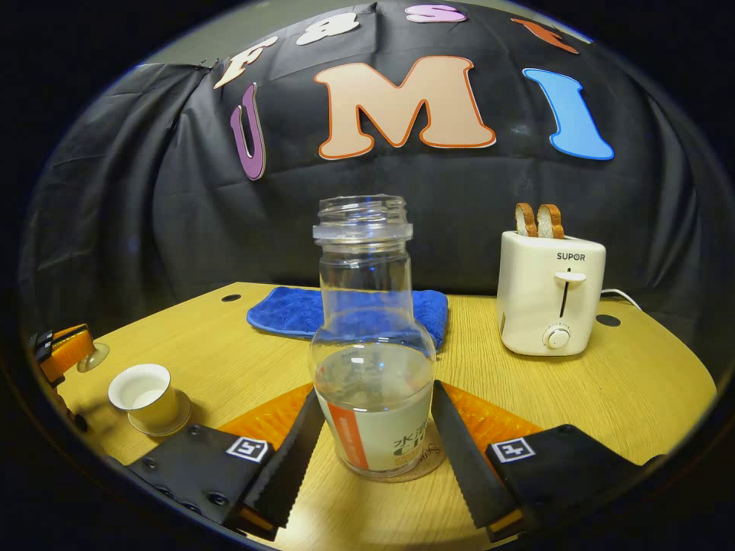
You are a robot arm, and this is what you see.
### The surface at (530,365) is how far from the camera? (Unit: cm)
23 cm.

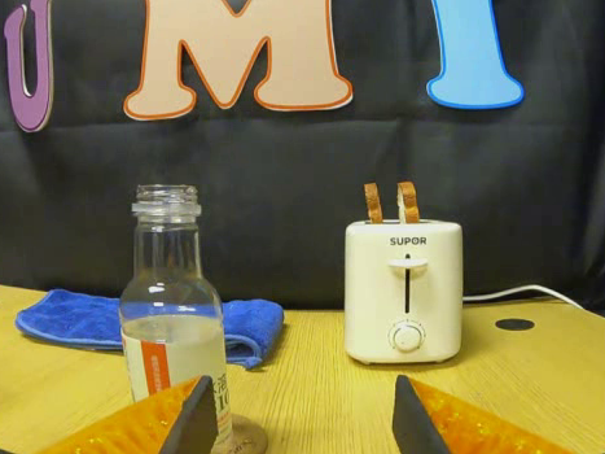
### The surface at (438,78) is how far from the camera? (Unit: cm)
58 cm.

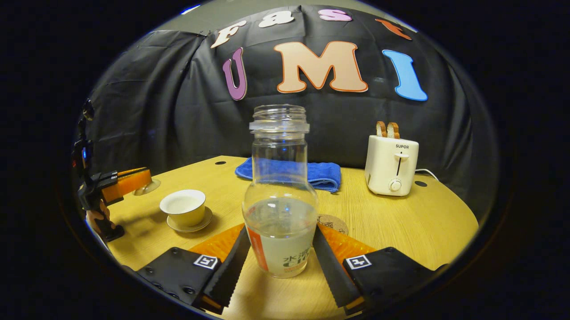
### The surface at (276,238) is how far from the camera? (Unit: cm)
9 cm.

